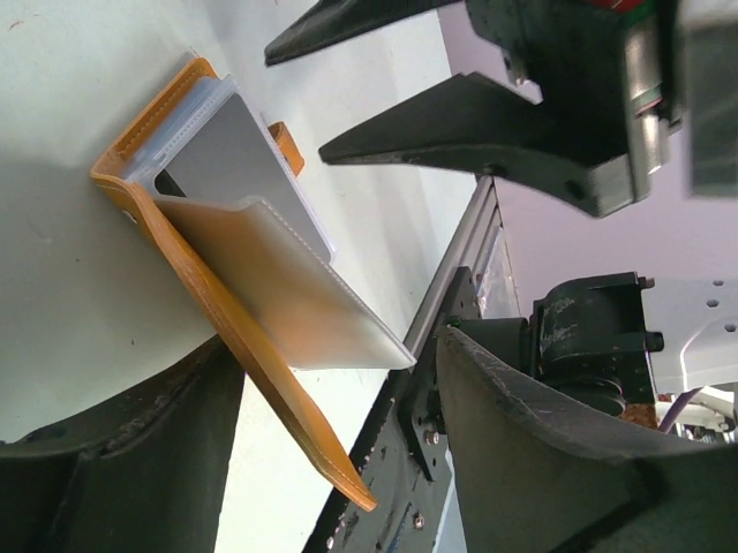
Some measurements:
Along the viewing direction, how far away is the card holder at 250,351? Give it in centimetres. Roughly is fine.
It's about 11 cm away.
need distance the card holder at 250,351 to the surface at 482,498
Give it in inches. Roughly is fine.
Approximately 2 in.
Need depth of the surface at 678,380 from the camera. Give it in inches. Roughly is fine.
Roughly 12 in.
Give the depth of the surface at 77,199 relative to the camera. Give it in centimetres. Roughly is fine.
14 cm, roughly.
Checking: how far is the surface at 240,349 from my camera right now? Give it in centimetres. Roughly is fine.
Around 11 cm.
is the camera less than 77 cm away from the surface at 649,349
yes
